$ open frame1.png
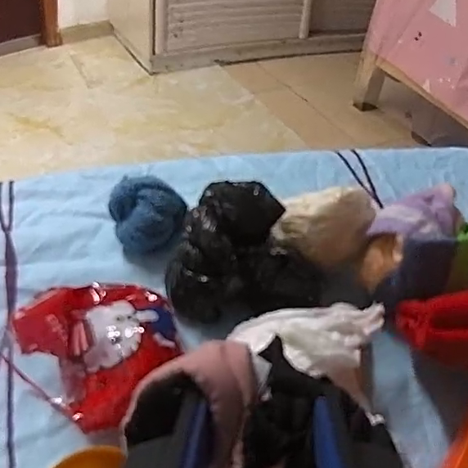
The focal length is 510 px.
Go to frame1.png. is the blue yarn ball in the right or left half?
left
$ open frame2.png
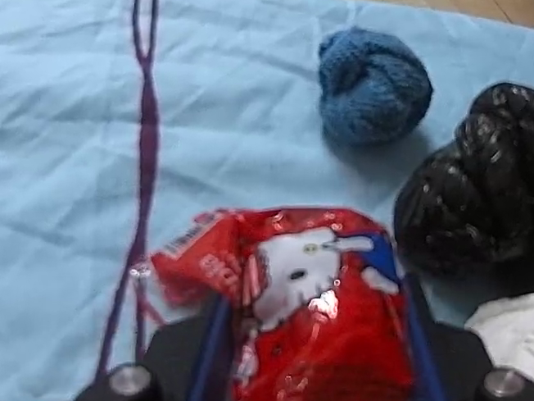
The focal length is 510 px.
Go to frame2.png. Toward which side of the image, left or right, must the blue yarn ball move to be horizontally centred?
left
